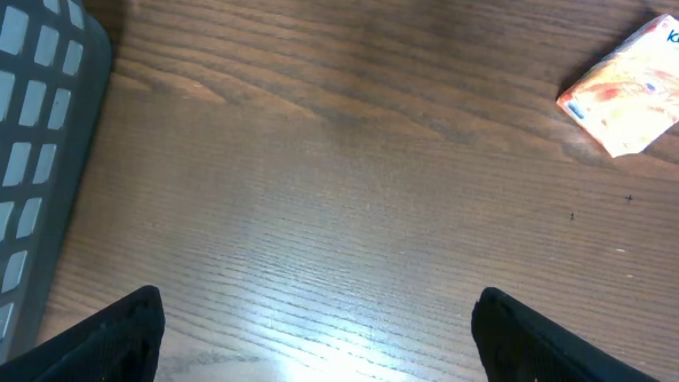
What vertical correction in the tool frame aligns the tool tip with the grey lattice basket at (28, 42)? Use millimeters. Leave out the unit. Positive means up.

+50

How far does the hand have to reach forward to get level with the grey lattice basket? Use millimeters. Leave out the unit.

139

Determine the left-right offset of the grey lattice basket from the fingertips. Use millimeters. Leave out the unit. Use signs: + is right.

-155

